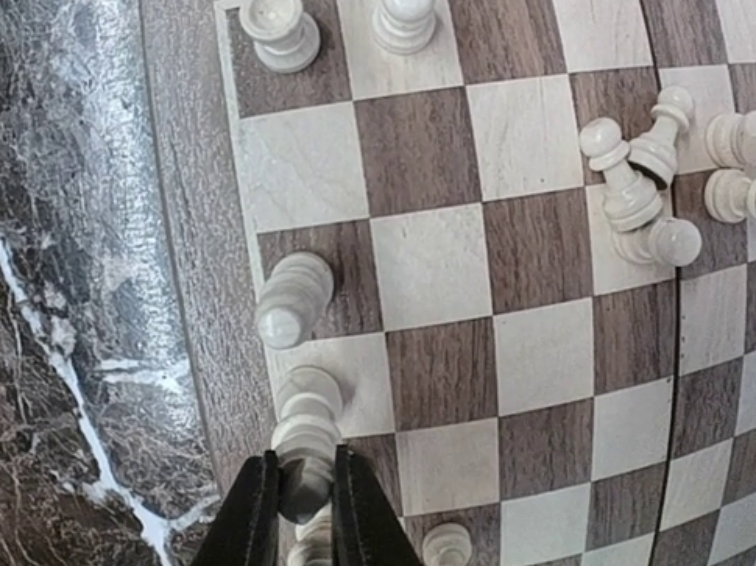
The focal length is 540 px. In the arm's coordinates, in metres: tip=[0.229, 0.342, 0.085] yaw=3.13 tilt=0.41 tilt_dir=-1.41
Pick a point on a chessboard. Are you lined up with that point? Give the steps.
Chessboard: pixel (600, 410)
Going straight down, the gripper lands at: (311, 437)
Gap right in the image ≈ 0.083 m
Gap up in the image ≈ -0.011 m (measured parallel to the ground, though from here the point appears above the landing spot)
Image right, in the arm's axes = (cos(yaw), sin(yaw)) = (cos(3.13), sin(3.13)) = (-1.000, 0.012)
Image up, in the arm's axes = (-sin(yaw), cos(yaw)) = (-0.012, -1.000)
Move = gap right * image right + gap up * image up = 0.083 * (-1.000, 0.012) + (-0.011) * (-0.012, -1.000) = (-0.083, 0.012) m
Goal = tip + move = (0.229, 0.342) + (-0.083, 0.012) = (0.146, 0.354) m
Length of the move = sqrt((-0.083)^2 + 0.012^2) = 0.084 m
Lined up (within 0.02 m)? 0.084 >= 0.02, so no
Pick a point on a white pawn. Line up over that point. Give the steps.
White pawn: pixel (406, 8)
Going straight down, the gripper lands at: (311, 437)
Gap right in the image ≈ 0.021 m
Gap up in the image ≈ 0.092 m
Image right, in the arm's axes = (cos(yaw), sin(yaw)) = (cos(3.13), sin(3.13)) = (-1.000, 0.012)
Image up, in the arm's axes = (-sin(yaw), cos(yaw)) = (-0.012, -1.000)
Move = gap right * image right + gap up * image up = 0.021 * (-1.000, 0.012) + 0.092 * (-0.012, -1.000) = (-0.022, -0.092) m
Goal = tip + move = (0.229, 0.342) + (-0.022, -0.092) = (0.207, 0.250) m
Length of the move = sqrt((-0.022)^2 + (-0.092)^2) = 0.095 m
Lined up already (within 0.02 m)? 0.095 >= 0.02, so no
